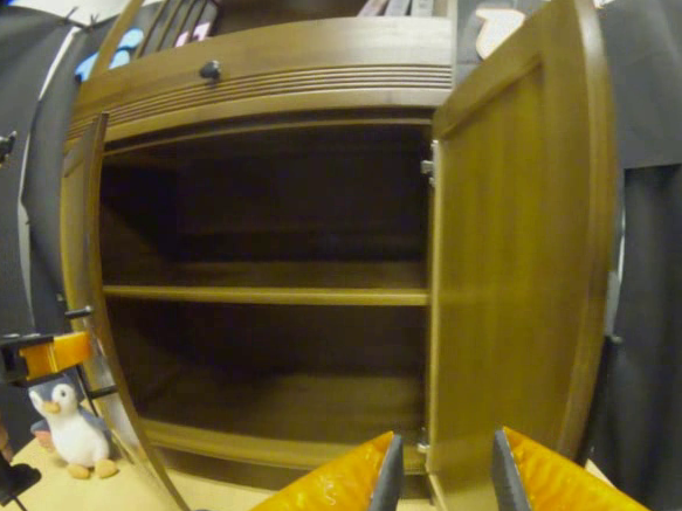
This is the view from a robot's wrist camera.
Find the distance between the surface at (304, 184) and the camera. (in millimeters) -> 662 millimeters
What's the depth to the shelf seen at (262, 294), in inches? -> 16.5 inches
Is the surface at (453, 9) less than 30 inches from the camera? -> yes
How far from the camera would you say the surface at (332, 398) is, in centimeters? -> 65.4 centimeters
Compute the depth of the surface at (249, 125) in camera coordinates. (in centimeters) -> 39.7 centimeters
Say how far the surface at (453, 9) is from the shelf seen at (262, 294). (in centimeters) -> 45.5 centimeters
